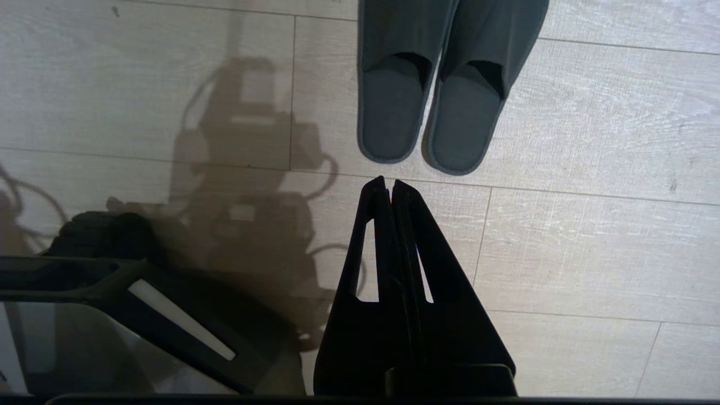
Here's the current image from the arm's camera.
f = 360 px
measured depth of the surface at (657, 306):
57.0 centimetres
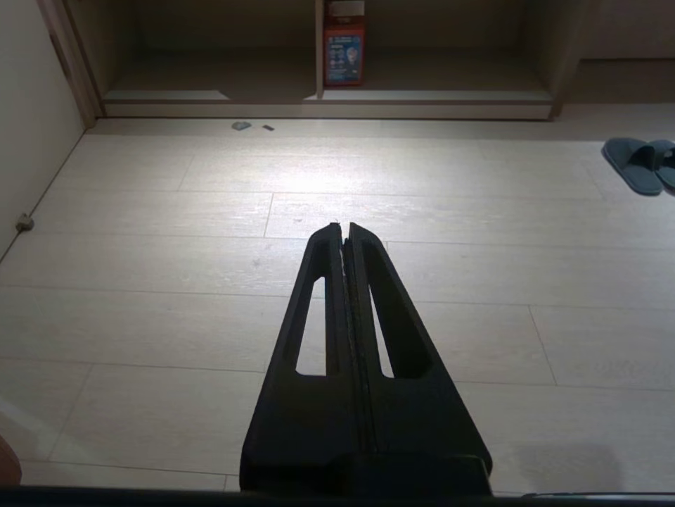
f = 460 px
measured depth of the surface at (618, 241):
118.5 centimetres
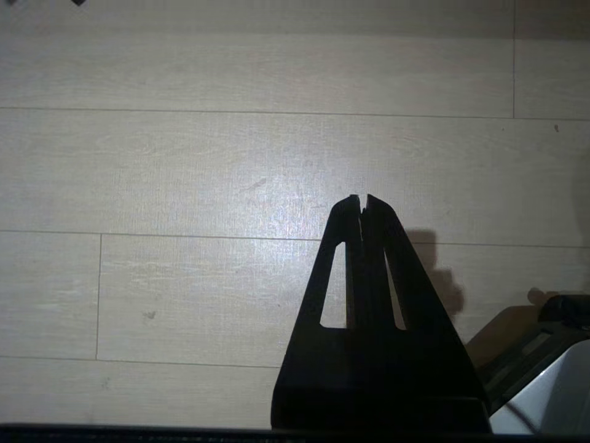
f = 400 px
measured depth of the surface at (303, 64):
62.3 centimetres
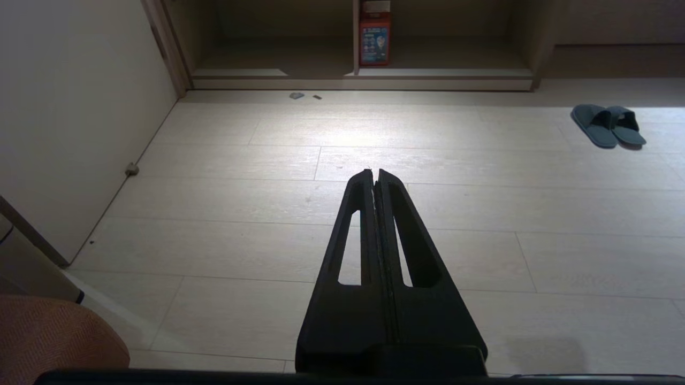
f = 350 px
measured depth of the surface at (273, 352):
77.8 centimetres
